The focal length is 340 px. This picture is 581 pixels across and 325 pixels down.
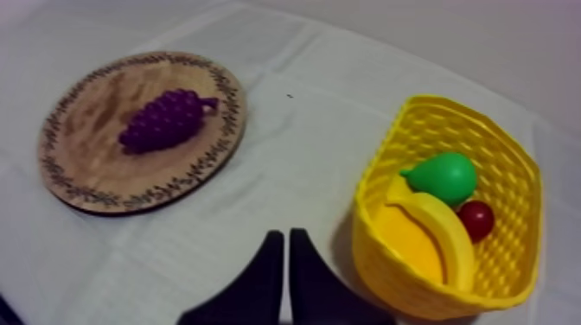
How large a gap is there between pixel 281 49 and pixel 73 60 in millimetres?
389

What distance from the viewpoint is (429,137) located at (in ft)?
1.240

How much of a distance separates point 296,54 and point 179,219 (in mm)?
348

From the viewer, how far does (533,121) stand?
550 millimetres

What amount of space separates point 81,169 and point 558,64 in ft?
2.687

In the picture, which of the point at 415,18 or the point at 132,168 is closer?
the point at 132,168

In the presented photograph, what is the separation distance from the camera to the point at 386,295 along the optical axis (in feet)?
0.862

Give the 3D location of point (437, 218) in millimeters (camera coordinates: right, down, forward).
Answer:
(149, 59, 341)

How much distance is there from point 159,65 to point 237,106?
171 mm

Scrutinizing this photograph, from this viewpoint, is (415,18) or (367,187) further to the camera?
(415,18)

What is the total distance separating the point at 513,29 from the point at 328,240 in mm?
526

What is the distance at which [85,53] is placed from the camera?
50.5 centimetres

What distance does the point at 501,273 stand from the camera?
27.7 centimetres

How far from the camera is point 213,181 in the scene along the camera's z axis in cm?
37.0

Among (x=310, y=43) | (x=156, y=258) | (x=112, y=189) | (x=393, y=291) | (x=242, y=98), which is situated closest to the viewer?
(x=393, y=291)

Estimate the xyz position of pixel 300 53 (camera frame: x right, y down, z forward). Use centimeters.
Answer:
(0.0, -19.0, 55.5)

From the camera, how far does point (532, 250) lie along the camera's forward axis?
24.9 centimetres

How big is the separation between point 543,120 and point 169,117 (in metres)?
0.682

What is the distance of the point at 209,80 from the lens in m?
0.467

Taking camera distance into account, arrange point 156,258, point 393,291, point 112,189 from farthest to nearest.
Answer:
point 112,189 > point 156,258 > point 393,291

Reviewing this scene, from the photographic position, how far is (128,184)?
34.6cm

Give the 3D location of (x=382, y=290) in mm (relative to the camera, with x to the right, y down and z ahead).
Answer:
(70, 108, 265)

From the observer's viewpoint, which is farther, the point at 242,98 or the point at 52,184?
the point at 242,98
